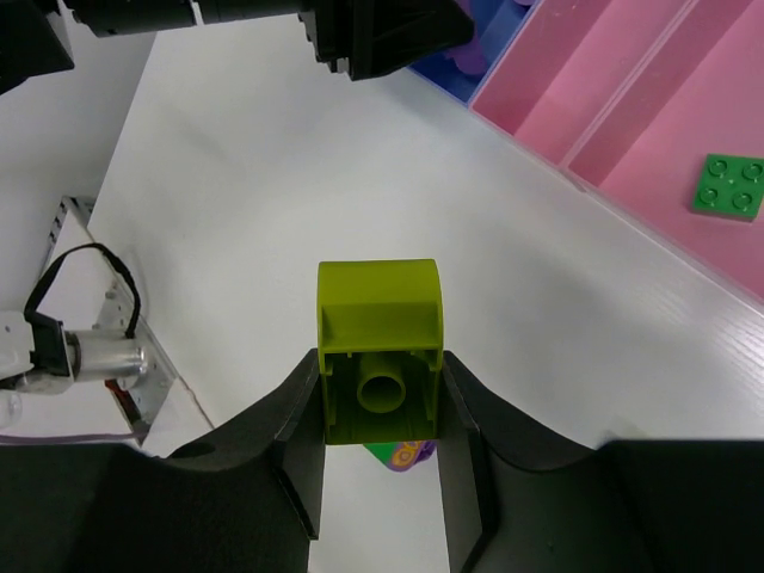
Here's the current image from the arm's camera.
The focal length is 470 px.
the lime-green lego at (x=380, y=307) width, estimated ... 3.1 centimeters
